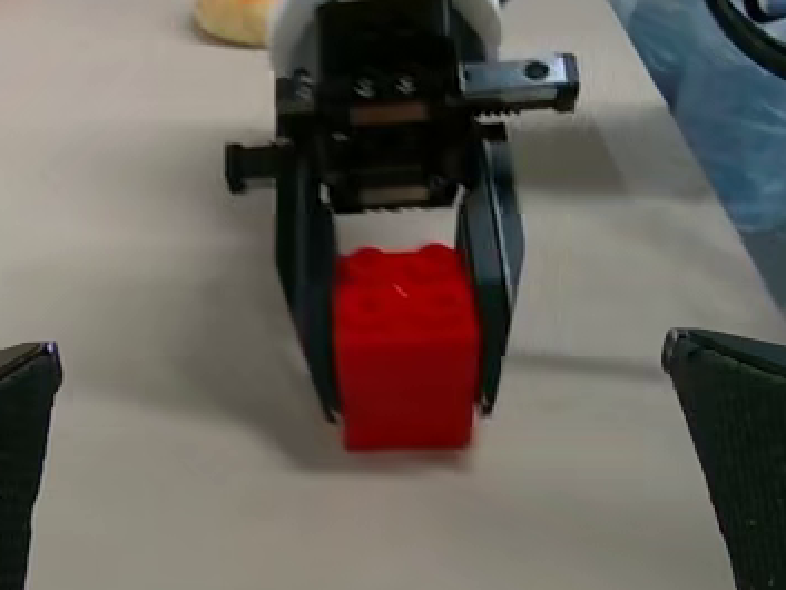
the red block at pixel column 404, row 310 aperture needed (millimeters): 31
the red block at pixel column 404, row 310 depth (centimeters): 19.6
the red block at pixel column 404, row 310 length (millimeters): 46
